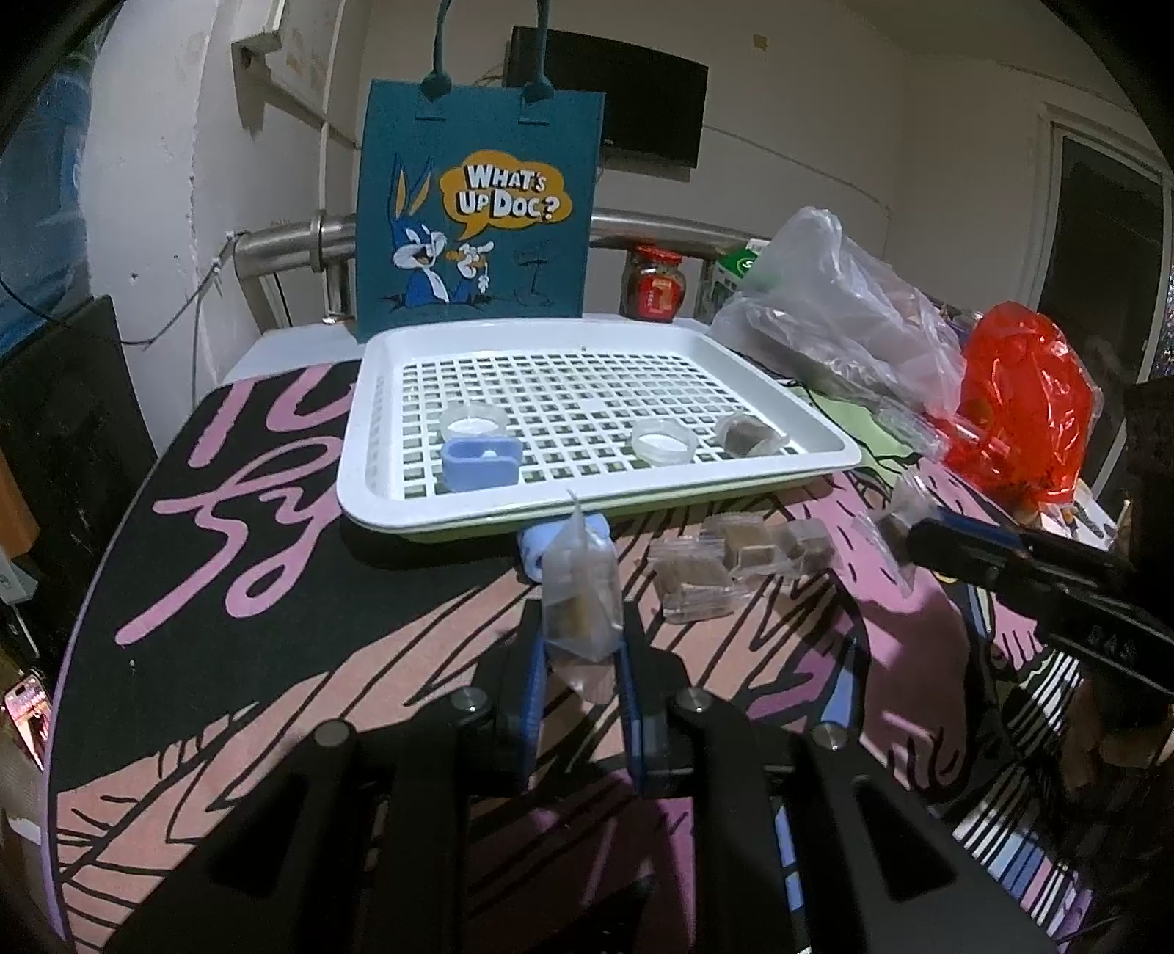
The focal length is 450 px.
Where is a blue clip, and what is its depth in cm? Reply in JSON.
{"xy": [475, 461], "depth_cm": 21.2}
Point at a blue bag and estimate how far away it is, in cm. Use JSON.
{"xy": [475, 183], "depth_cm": 38.5}
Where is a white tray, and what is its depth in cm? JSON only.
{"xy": [572, 382], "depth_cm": 34.6}
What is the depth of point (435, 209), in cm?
38.5
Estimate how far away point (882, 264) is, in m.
0.382
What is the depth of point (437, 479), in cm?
22.8
